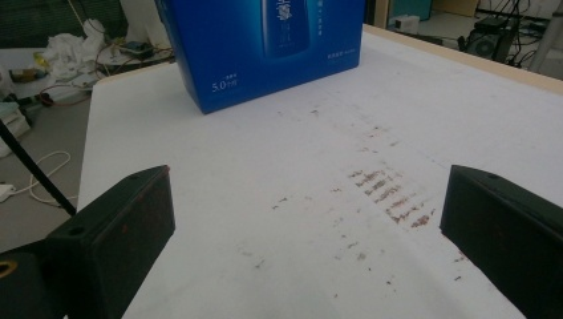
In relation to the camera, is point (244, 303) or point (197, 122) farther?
point (197, 122)

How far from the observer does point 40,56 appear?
2.54 metres

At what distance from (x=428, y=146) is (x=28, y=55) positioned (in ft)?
11.35

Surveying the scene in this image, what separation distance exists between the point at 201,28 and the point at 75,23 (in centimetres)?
322.3

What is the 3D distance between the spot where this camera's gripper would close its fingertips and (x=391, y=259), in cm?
12.6

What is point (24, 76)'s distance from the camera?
2513mm

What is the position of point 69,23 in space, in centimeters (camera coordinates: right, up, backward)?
(-198.4, 127.5, -268.8)

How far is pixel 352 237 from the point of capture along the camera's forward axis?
8.32 inches

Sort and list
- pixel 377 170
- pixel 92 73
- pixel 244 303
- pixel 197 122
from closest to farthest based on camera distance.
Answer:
pixel 244 303 < pixel 377 170 < pixel 197 122 < pixel 92 73

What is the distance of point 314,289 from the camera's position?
7.32 inches

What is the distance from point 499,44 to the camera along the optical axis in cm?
122.8

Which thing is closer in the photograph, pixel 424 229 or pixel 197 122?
pixel 424 229

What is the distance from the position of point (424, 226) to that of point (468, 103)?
0.20 meters

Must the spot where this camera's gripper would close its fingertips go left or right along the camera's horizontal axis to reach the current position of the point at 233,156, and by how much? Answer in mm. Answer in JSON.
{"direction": "left", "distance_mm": 59}

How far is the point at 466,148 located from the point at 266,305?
0.24 meters

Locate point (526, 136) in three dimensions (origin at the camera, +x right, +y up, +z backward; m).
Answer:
(0.244, 0.023, -0.285)

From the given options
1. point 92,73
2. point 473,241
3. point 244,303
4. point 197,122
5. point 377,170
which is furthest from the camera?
point 92,73

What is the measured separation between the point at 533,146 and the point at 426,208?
0.14m

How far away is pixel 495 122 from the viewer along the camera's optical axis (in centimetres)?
30.7

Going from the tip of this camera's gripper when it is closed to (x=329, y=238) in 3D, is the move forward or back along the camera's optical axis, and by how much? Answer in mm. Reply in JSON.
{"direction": "forward", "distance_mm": 101}

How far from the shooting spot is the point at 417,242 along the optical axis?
20.9 centimetres

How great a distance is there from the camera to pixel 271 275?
0.20 meters

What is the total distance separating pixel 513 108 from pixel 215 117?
1.144ft

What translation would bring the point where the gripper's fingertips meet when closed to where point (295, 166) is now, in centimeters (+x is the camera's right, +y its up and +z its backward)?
(0.5, -0.1, -16.6)

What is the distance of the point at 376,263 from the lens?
19.4 cm

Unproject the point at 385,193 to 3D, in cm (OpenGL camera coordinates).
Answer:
(8.9, -2.9, -24.5)

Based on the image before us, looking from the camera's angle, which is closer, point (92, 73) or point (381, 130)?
point (381, 130)
